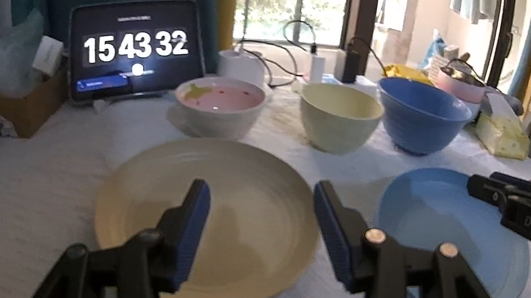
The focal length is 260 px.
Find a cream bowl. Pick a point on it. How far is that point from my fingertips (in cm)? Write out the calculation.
Where the fingertips would meet: at (258, 189), depth ≈ 13.1 cm
Cream bowl: at (339, 118), depth ≈ 28.6 cm
Forward = object depth - fingertip depth = 28.6 - 13.1 = 15.5 cm
Right of the fingertips ≈ 9.2 cm
Down from the fingertips ≈ -3.9 cm
Distance = √(forward² + right² + down²) = √(15.5² + 9.2² + (-3.9)²) = 18.4 cm
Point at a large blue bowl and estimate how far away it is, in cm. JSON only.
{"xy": [423, 116], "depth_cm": 27.6}
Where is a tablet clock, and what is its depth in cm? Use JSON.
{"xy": [137, 51], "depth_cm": 39.6}
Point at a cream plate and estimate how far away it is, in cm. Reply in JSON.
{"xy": [244, 188], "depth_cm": 25.8}
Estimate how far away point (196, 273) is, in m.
0.163
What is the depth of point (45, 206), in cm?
18.1
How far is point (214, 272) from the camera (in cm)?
16.7
